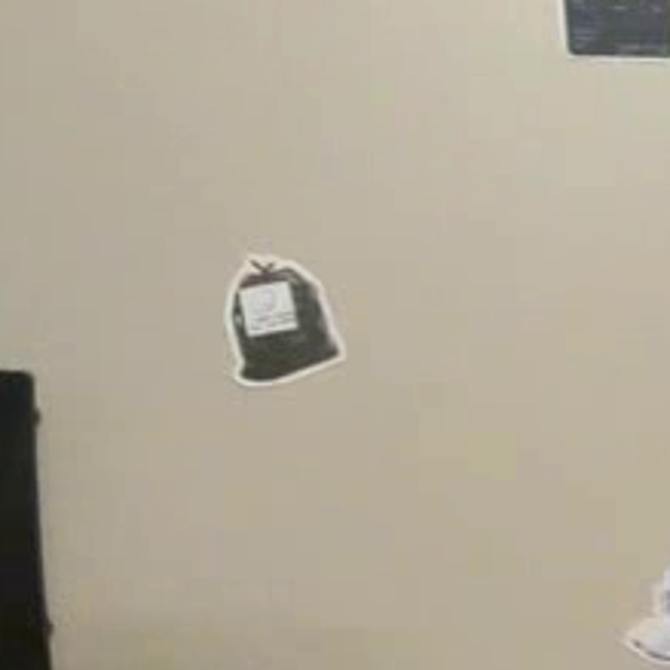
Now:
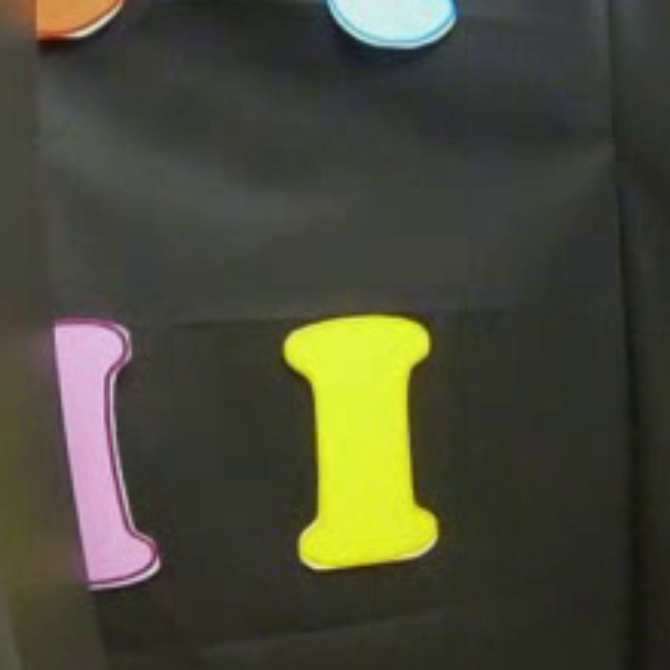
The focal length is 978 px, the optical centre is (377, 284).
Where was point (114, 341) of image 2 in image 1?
hidden
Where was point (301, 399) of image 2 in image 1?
out of view
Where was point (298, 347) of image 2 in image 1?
out of view
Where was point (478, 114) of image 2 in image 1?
out of view
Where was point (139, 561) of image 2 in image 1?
hidden
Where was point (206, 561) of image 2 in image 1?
out of view
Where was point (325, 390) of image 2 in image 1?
out of view
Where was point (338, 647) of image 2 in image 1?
out of view
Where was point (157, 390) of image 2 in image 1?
out of view
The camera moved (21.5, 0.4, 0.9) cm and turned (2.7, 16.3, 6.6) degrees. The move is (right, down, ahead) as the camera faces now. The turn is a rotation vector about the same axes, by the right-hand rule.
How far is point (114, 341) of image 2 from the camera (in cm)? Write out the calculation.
Same point in image 1: hidden, so can't triangulate
Depth by eye ≈ 82.0 cm
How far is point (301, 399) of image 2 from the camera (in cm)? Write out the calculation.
Same point in image 1: out of view, so can't triangulate
Depth by eye ≈ 86.1 cm
